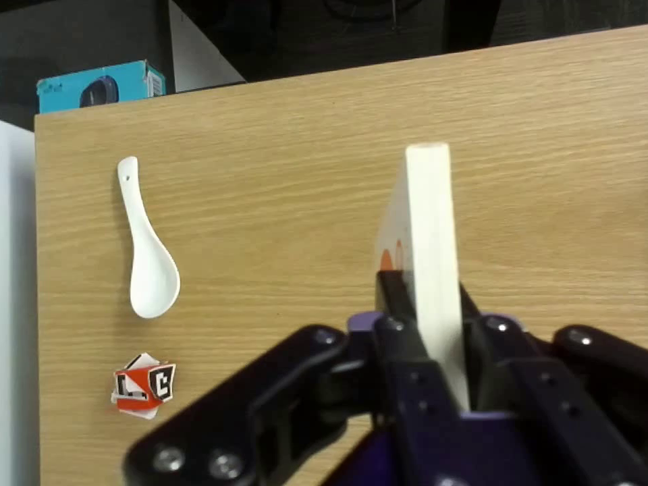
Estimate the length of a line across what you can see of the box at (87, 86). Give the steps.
Physical span ≈ 16.7 cm
Endpoints: (38, 94), (163, 76)
Apparent span = √((163 - 38)² + (94 - 76)²) = 126 px
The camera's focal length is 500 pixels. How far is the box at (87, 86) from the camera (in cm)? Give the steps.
Distance = focal length × physical span / apparent span = 500 × 16.7 / 126 = 66.3 cm
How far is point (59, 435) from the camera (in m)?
0.422
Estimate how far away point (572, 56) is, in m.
0.360
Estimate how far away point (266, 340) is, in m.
0.393
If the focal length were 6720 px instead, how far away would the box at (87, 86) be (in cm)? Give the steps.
Distance = focal length × physical span / apparent span = 6720 × 16.7 / 126 = 890.7 cm
